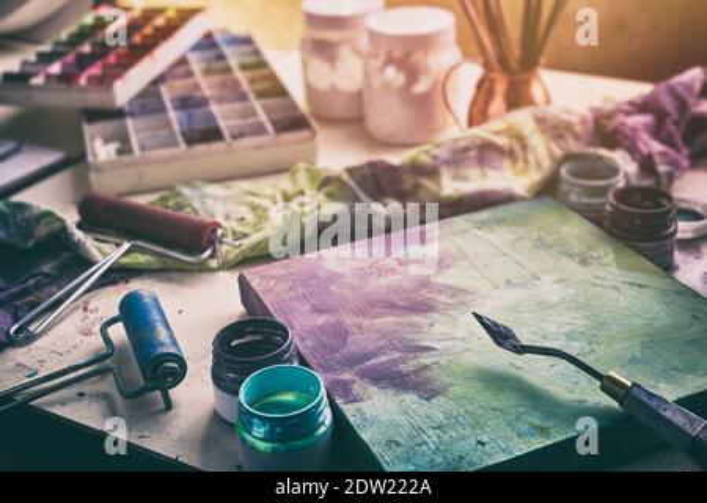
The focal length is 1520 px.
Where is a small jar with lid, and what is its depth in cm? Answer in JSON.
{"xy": [409, 74], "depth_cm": 91.8}
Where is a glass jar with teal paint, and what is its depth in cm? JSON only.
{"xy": [285, 420], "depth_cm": 65.5}
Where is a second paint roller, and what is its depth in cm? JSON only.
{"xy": [135, 238], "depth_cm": 82.2}
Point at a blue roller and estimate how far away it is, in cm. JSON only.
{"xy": [151, 338], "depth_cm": 71.7}
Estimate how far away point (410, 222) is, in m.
0.823
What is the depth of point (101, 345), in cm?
75.7
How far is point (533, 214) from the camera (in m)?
0.810
